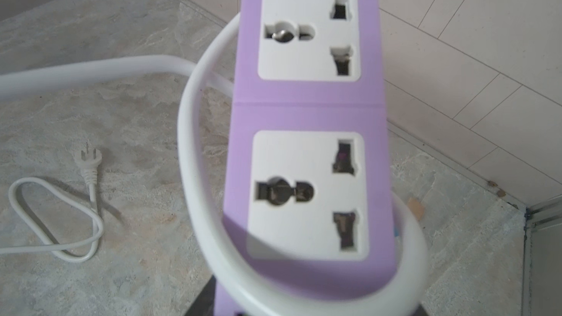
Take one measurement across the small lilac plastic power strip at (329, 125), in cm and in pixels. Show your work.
Physical span ≈ 4.7 cm
Opposite edges: (230, 132), (385, 122)
Apparent span = √((385 − 230)² + (132 − 122)²) = 155 px
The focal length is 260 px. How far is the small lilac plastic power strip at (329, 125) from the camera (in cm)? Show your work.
Distance from the camera = focal length × physical span / apparent span = 260 × 4.7 / 155 = 7.9 cm
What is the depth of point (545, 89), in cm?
40.0
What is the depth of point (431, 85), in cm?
49.0
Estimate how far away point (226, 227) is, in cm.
7.0
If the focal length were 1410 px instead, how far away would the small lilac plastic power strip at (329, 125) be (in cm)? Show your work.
Distance from the camera = focal length × physical span / apparent span = 1410 × 4.7 / 155 = 42.8 cm
